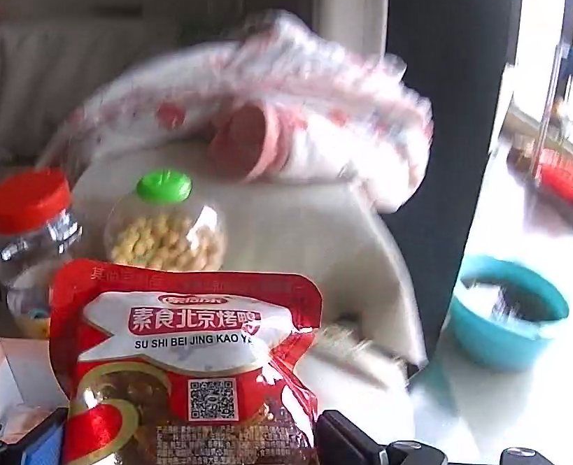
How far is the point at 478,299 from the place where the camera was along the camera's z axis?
1391 millimetres

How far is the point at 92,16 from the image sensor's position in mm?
977

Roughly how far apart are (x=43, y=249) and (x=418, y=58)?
2.517ft

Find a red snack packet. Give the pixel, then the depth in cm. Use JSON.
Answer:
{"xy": [190, 382], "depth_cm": 11.6}

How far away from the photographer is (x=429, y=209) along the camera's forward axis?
104.3 cm

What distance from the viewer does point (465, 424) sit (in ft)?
3.66

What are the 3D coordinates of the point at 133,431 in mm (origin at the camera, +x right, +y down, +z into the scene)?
(-33, 44, 105)

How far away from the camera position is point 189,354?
0.12m

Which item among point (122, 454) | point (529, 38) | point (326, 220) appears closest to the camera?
point (122, 454)

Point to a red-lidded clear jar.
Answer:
[29, 229]

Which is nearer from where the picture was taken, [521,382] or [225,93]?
[225,93]

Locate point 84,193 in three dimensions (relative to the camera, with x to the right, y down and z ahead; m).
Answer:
(-0.159, -0.034, 0.393)

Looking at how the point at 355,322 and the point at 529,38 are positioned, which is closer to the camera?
the point at 355,322

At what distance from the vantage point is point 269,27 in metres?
0.58

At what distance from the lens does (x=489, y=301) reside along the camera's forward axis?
54.55 inches

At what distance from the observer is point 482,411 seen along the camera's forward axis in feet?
3.78

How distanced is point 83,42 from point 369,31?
0.54 metres

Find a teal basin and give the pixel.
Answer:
(508, 312)

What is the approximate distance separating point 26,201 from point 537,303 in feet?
4.64

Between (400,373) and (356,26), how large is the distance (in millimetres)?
502
